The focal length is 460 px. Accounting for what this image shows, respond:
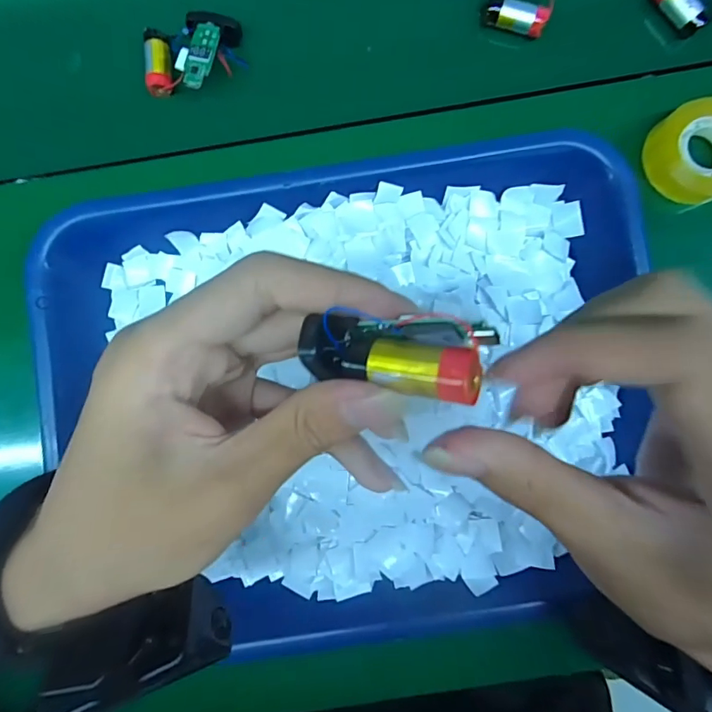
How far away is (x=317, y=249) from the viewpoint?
253 mm

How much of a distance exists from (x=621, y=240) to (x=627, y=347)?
6.61 inches

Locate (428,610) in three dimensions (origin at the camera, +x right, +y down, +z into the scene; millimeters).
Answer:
(38, 133, 257)

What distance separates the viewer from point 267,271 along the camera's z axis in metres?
0.125

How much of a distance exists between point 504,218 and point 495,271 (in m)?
0.034

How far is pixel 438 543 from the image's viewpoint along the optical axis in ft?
0.849

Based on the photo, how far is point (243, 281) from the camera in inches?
4.87

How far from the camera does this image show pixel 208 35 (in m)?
0.255

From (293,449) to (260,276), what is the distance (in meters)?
0.050

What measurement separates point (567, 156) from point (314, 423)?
213 millimetres

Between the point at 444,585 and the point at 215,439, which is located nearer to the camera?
the point at 215,439

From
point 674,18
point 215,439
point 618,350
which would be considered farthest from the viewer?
point 674,18

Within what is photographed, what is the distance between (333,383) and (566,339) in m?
0.064

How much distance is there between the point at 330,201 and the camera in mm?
250

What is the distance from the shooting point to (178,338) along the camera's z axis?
11.9cm

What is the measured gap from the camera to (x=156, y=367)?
118 millimetres

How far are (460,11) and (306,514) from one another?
0.328 meters

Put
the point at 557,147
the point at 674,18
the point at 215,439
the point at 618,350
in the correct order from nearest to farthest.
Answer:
the point at 618,350
the point at 215,439
the point at 557,147
the point at 674,18

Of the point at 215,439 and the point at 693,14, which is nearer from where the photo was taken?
the point at 215,439

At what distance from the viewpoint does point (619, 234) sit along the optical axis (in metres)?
0.245

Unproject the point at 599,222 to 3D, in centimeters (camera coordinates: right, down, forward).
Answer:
(13.8, -7.6, 25.2)

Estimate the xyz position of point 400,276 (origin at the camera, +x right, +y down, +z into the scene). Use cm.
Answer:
(2.5, -4.5, 24.8)

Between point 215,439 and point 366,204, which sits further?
point 366,204
